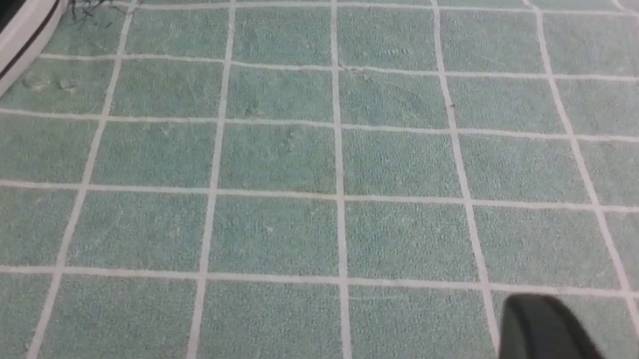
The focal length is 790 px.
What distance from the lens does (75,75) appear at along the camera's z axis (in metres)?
0.355

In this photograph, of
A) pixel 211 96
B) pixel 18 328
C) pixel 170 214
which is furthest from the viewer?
pixel 211 96

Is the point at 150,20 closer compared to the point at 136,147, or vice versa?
the point at 136,147

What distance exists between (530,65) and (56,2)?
0.228m

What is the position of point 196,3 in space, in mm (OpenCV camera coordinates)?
(-63, -90, 403)

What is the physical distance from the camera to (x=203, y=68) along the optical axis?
14.38 inches

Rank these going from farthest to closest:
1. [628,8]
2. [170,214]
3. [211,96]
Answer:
[628,8] → [211,96] → [170,214]

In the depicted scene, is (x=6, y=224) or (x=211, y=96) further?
(x=211, y=96)

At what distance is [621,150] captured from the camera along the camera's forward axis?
1.137 ft

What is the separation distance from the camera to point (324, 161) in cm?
32.8

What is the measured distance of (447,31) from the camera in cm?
40.2

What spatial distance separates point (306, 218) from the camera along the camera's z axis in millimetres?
304

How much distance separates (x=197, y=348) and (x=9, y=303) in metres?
0.067

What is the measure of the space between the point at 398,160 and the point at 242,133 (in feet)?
0.219

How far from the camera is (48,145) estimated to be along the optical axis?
1.058 feet

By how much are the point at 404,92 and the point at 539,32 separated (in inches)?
3.56

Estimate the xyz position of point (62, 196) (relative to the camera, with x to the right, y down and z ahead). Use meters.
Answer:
(-0.099, 0.007, 0.303)

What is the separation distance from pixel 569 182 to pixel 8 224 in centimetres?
22.2

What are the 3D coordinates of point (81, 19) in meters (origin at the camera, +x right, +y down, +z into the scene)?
(-0.117, -0.079, 0.386)

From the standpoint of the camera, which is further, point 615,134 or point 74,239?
point 615,134

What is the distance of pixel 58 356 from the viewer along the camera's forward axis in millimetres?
254

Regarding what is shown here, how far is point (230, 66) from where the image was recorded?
0.368 metres

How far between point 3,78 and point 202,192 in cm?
10.5
